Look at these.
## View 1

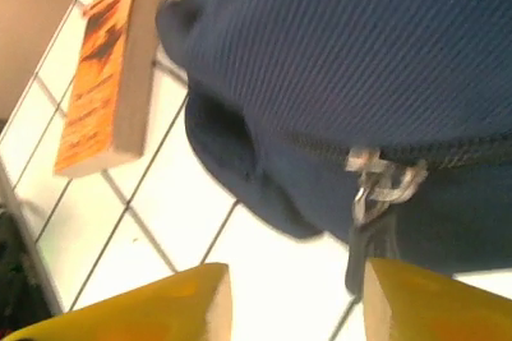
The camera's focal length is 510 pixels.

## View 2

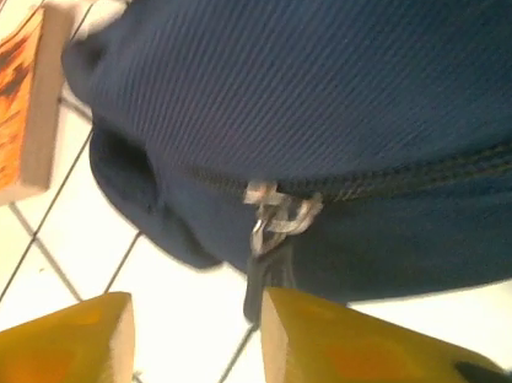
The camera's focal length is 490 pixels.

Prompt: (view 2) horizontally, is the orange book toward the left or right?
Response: Left

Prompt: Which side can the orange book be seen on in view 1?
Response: Left

